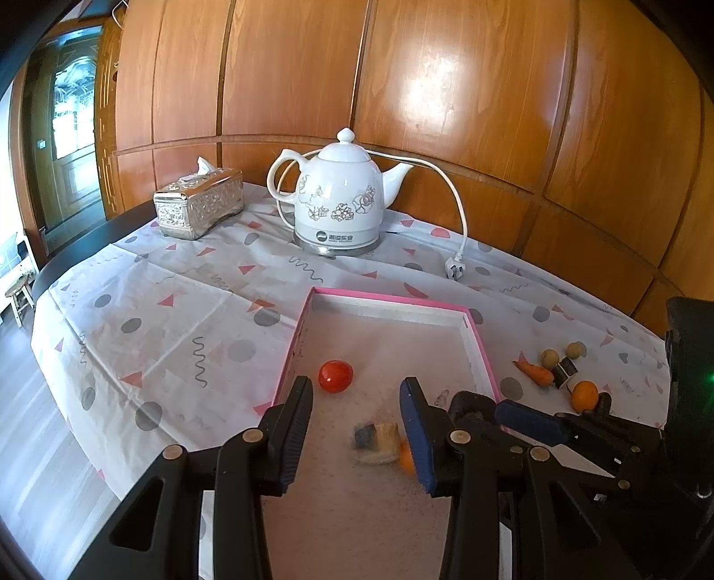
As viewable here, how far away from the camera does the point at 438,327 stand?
0.312 meters

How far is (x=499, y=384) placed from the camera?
255mm

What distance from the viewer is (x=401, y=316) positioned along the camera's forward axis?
1.025 feet

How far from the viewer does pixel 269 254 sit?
392mm

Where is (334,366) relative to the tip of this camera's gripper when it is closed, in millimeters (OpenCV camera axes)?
(-17, 12, 93)

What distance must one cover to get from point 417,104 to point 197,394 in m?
0.545

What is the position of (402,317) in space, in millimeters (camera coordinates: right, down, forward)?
(55, 8, 312)

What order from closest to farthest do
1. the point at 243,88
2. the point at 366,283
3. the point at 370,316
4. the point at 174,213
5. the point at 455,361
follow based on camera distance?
the point at 455,361 < the point at 370,316 < the point at 366,283 < the point at 174,213 < the point at 243,88

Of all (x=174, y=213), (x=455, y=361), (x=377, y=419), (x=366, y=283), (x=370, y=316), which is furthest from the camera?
(x=174, y=213)

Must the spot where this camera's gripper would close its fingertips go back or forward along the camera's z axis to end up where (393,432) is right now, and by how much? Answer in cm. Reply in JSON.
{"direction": "forward", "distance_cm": 4.7}

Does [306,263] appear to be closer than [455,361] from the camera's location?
No

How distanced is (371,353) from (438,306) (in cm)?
9.9

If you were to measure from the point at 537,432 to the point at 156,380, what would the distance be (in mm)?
316

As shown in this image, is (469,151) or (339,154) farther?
(469,151)

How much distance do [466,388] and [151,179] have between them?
1117mm

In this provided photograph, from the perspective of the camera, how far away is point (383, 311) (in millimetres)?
310

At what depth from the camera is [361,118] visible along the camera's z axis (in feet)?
1.431

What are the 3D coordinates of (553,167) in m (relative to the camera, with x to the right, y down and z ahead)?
(0.363, -0.261, 0.350)

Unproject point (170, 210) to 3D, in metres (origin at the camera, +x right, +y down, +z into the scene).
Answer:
(-0.337, -0.183, 0.397)

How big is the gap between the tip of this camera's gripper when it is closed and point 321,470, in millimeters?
96

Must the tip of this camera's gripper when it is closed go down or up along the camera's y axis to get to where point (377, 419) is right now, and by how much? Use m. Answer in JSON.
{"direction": "down", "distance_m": 0.055}

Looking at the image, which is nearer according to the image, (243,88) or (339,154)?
(339,154)

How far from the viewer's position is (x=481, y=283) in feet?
1.357

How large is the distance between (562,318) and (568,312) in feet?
0.270

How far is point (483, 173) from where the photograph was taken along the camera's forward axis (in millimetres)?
420

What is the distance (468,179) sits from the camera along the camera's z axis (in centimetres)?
43.5

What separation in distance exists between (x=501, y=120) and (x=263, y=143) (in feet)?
1.678
